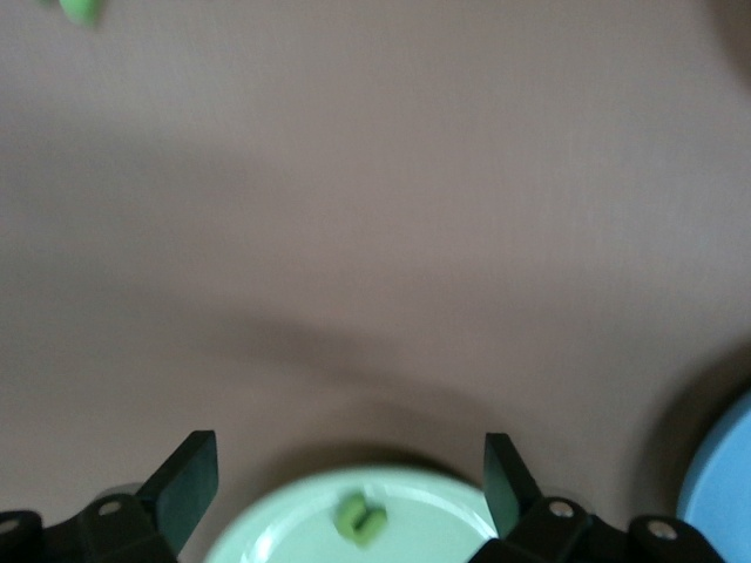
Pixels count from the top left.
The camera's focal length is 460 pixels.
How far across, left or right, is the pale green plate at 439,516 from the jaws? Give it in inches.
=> Right: 1.7 inches.
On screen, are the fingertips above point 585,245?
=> No.
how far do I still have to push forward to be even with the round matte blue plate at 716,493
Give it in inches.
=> About 2.3 inches.
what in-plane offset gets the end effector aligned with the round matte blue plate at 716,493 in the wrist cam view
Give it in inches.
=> Right: 7.1 inches, down: 1.8 inches.
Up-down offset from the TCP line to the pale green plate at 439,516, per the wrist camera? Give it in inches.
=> Down: 2.7 inches.
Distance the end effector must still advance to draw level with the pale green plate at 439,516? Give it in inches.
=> About 2.9 inches.
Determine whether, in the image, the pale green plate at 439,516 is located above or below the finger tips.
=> Below.
